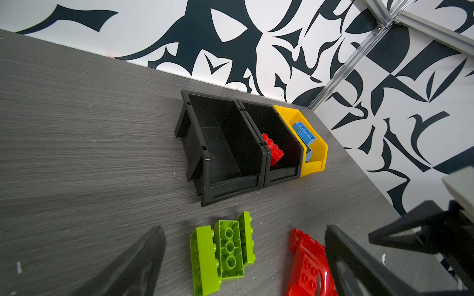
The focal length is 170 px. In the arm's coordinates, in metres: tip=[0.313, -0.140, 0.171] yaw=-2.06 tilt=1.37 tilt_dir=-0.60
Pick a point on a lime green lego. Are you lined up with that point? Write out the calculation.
Lime green lego: at (244, 219)
Going straight down, the gripper lands at: (177, 293)
Error right in the picture ~ 0.068 m
Error up in the picture ~ 0.079 m
Picture right, in the arm's axes = (cos(yaw), sin(yaw)) = (cos(-2.06), sin(-2.06)) = (-0.470, -0.883)
Picture up, in the arm's axes = (-sin(yaw), cos(yaw)) = (0.883, -0.470)
Move = error right * picture right + error up * picture up = 0.068 * (-0.470, -0.883) + 0.079 * (0.883, -0.470) = (0.038, -0.097) m
New position = tip + move = (0.313, -0.140) + (0.038, -0.097) = (0.351, -0.237) m
Length of the move = sqrt(0.038**2 + (-0.097)**2) = 0.104 m
Lined up (within 0.02 m)? 0.104 >= 0.02, so no
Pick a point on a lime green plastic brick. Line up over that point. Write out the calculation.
Lime green plastic brick: at (227, 233)
Going straight down, the gripper lands at: (177, 293)
Error right in the picture ~ 0.049 m
Error up in the picture ~ 0.062 m
Picture right, in the arm's axes = (cos(yaw), sin(yaw)) = (cos(-2.06), sin(-2.06)) = (-0.470, -0.883)
Picture up, in the arm's axes = (-sin(yaw), cos(yaw)) = (0.883, -0.470)
Move = error right * picture right + error up * picture up = 0.049 * (-0.470, -0.883) + 0.062 * (0.883, -0.470) = (0.032, -0.072) m
New position = tip + move = (0.313, -0.140) + (0.032, -0.072) = (0.345, -0.212) m
Length of the move = sqrt(0.032**2 + (-0.072)**2) = 0.079 m
Lined up to begin with (within 0.02 m)? 0.079 >= 0.02, so no
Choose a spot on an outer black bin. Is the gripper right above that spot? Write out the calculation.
Outer black bin: at (226, 152)
Going straight down, the gripper lands at: (177, 293)
Error right in the picture ~ 0.038 m
Error up in the picture ~ 0.222 m
Picture right, in the arm's axes = (cos(yaw), sin(yaw)) = (cos(-2.06), sin(-2.06)) = (-0.470, -0.883)
Picture up, in the arm's axes = (-sin(yaw), cos(yaw)) = (0.883, -0.470)
Move = error right * picture right + error up * picture up = 0.038 * (-0.470, -0.883) + 0.222 * (0.883, -0.470) = (0.178, -0.138) m
New position = tip + move = (0.313, -0.140) + (0.178, -0.138) = (0.491, -0.278) m
Length of the move = sqrt(0.178**2 + (-0.138)**2) = 0.225 m
Lined up (within 0.02 m)? 0.225 >= 0.02, so no
